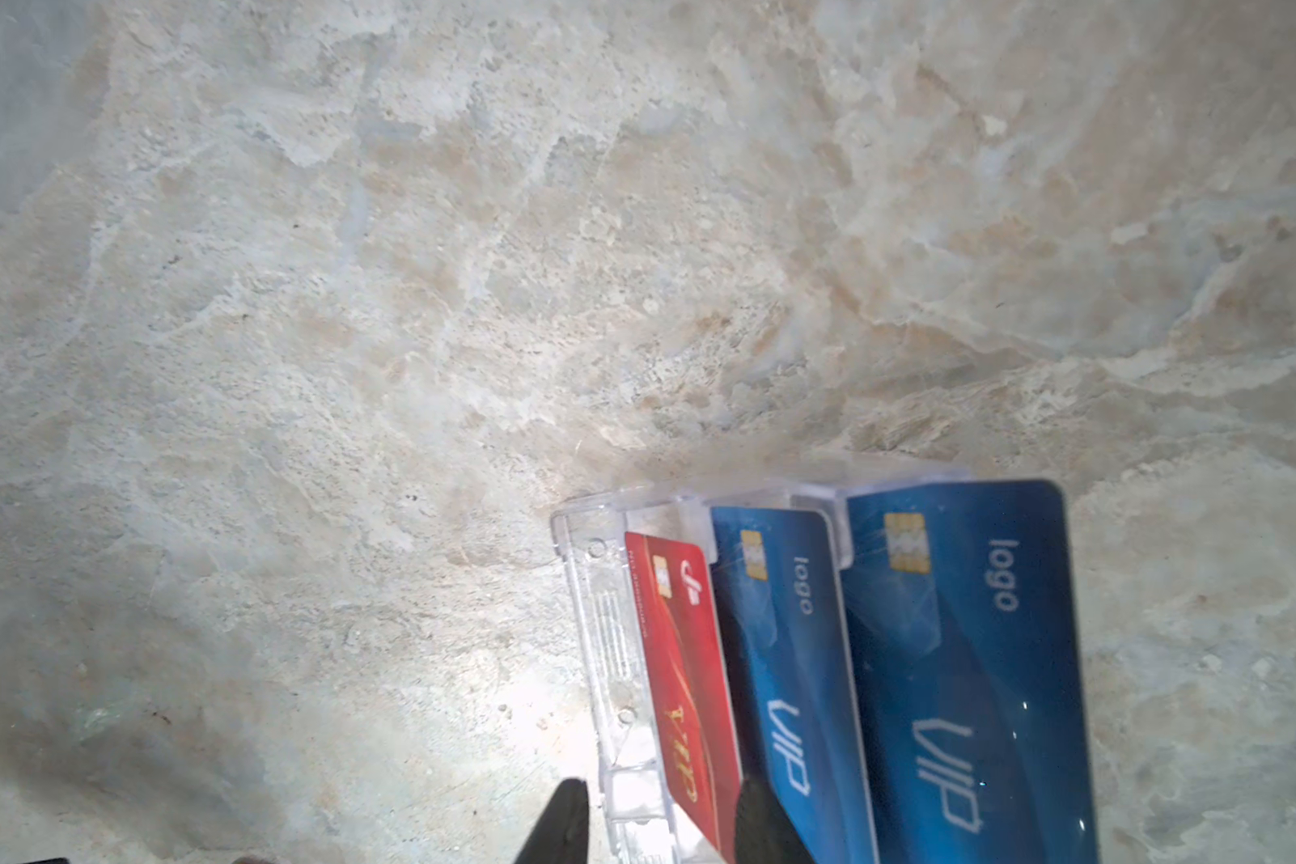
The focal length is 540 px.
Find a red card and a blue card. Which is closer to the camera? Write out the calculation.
Red card: at (682, 649), depth ~ 15.2 cm
Blue card: at (957, 585), depth ~ 9.9 cm
Compare the depths: 9.9 < 15.2
Closer: blue card
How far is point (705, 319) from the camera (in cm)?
19.2
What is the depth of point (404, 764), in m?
0.222
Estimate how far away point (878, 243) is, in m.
0.184
